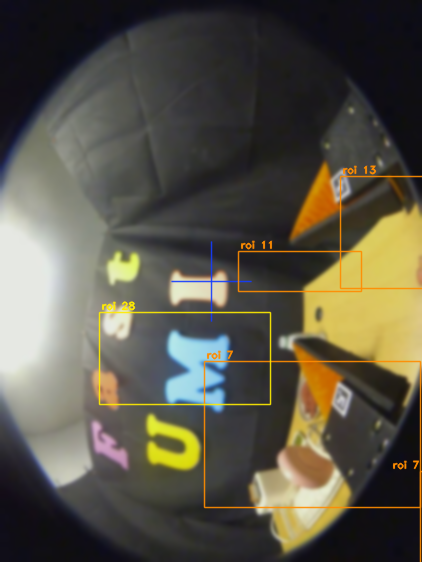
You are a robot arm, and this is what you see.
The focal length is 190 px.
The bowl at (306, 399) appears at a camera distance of 19.8 in.
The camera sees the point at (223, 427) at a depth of 26.7 in.
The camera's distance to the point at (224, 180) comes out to 25.9 in.
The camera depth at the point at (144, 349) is 33.2 in.
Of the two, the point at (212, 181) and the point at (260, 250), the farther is the point at (260, 250).
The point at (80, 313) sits 38.4 in from the camera.
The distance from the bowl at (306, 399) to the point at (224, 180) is 34.7 in.
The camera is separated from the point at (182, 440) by 26.5 in.
